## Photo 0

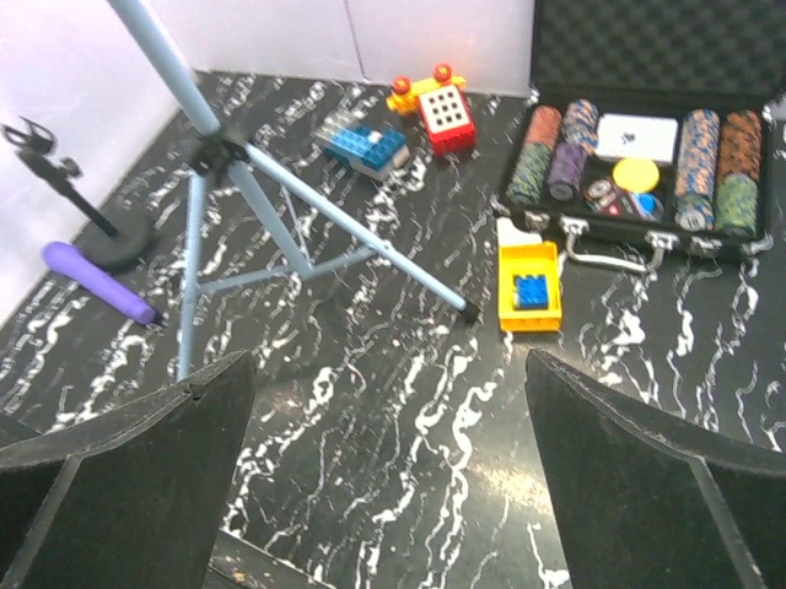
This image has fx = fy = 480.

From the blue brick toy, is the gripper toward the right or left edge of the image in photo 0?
left

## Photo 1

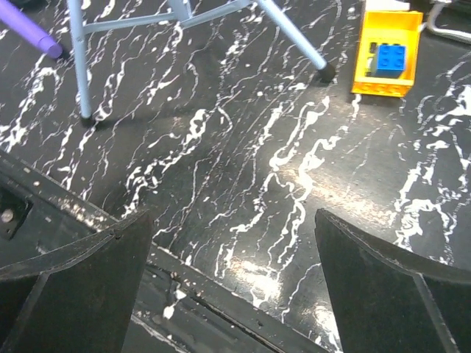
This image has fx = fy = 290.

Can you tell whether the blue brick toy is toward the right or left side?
right

